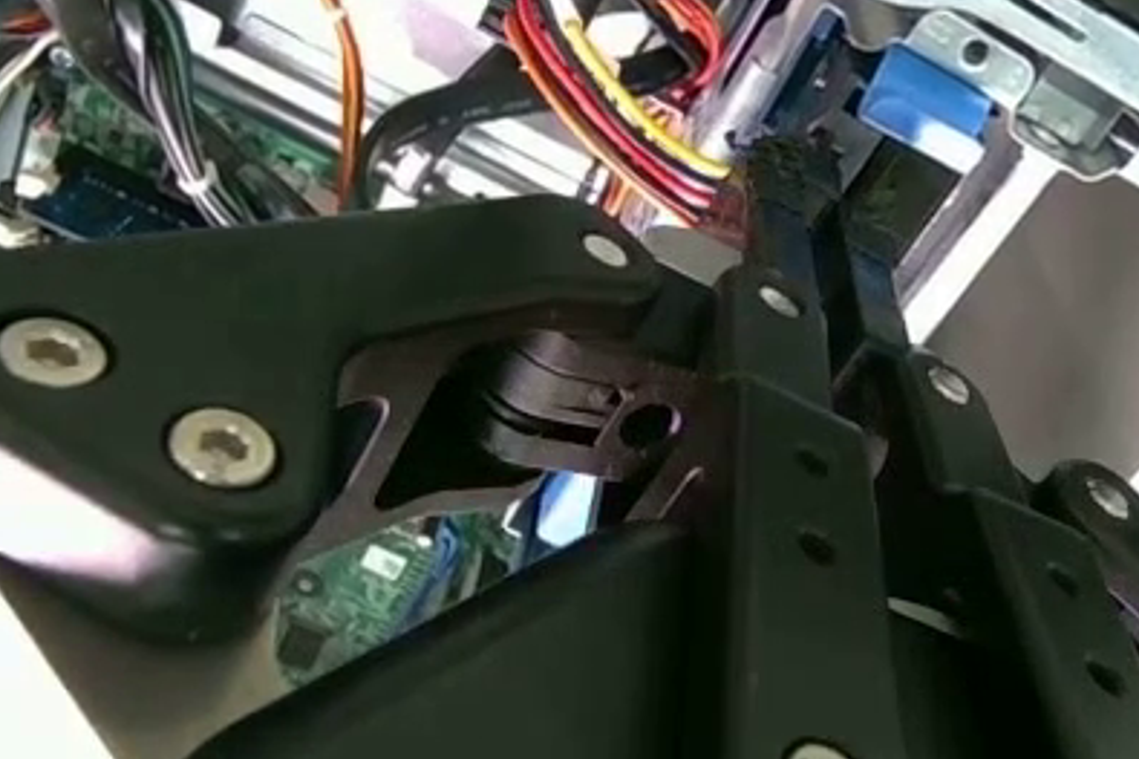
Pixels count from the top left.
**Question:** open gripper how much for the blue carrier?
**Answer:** about 0.011 metres

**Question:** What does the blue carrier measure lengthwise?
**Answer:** about 0.017 metres

